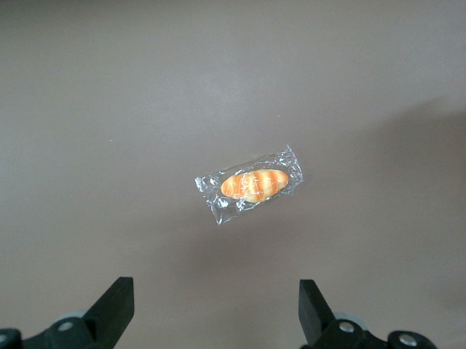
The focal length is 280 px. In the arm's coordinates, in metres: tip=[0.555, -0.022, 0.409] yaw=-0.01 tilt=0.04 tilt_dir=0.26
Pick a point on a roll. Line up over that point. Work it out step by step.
Roll: at (251, 185)
Where the gripper would land: (219, 173)
Error right in the picture ≈ 0.062 m
Error up in the picture ≈ -0.020 m
Picture right, in the arm's axes = (cos(yaw), sin(yaw)) = (cos(-0.01), sin(-0.01)) = (1.000, -0.010)
Picture up, in the arm's axes = (-sin(yaw), cos(yaw)) = (0.010, 1.000)
Move = error right * picture right + error up * picture up = 0.062 * (1.000, -0.010) + (-0.020) * (0.010, 1.000) = (0.062, -0.021) m
Goal = tip + move = (0.555, -0.022) + (0.062, -0.021) = (0.617, -0.043) m
Length of the move = sqrt(0.062^2 + (-0.021)^2) = 0.065 m
Lined up already (within 0.02 m)? 0.065 >= 0.02, so no
